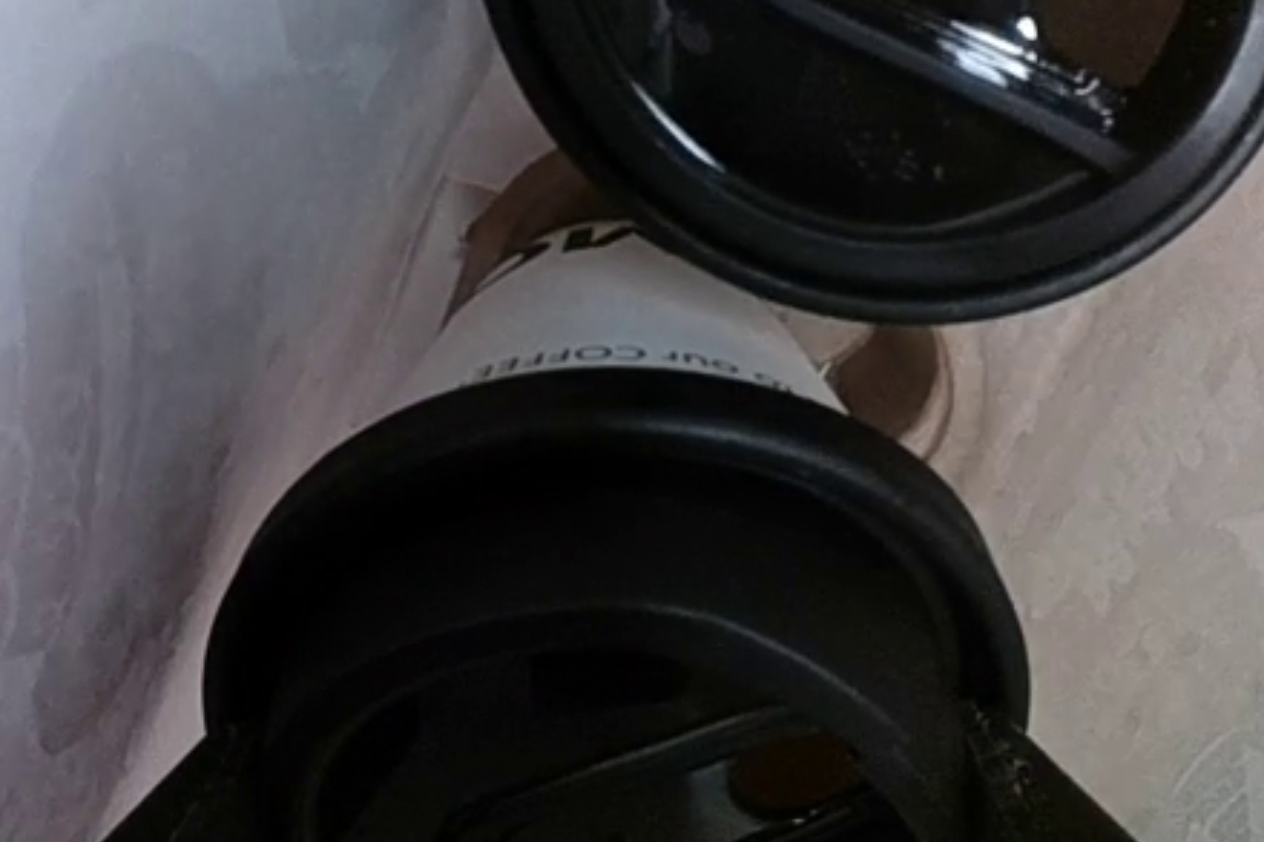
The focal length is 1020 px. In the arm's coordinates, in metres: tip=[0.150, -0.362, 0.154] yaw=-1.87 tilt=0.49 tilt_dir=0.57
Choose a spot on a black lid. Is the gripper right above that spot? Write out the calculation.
Black lid: at (610, 653)
Where the gripper would land: (604, 777)
Error right in the image ≈ 0.008 m
Error up in the image ≈ 0.025 m
Image right, in the arm's axes = (cos(yaw), sin(yaw)) = (cos(-1.87), sin(-1.87)) = (-0.295, -0.956)
Image up, in the arm's axes = (-sin(yaw), cos(yaw)) = (0.956, -0.295)
Move = error right × image right + error up × image up = 0.008 × (-0.295, -0.956) + 0.025 × (0.956, -0.295) = (0.022, -0.015) m
New position = tip + move = (0.150, -0.362) + (0.022, -0.015) = (0.172, -0.377) m
Distance to move = √(0.022² + (-0.015)²) = 0.027 m
Lined up (within 0.02 m)? 0.027 ≥ 0.02, so no
